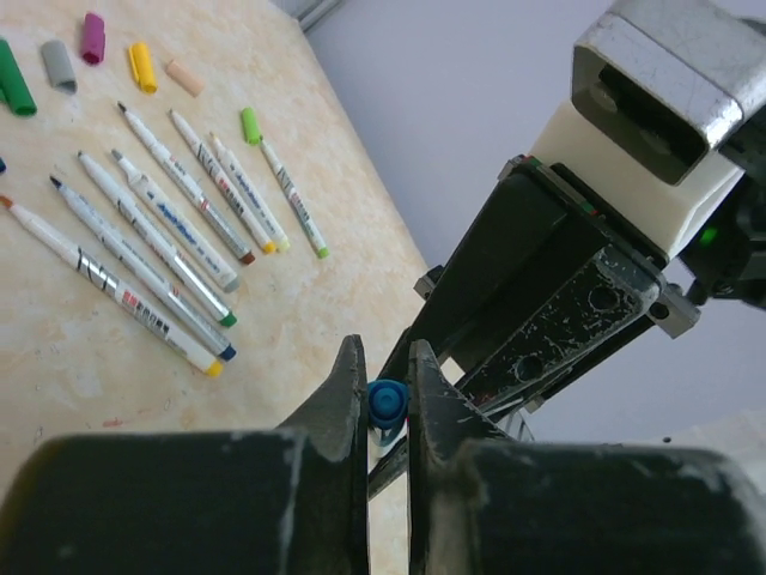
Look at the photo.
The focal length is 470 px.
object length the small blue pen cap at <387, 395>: 0.011 m
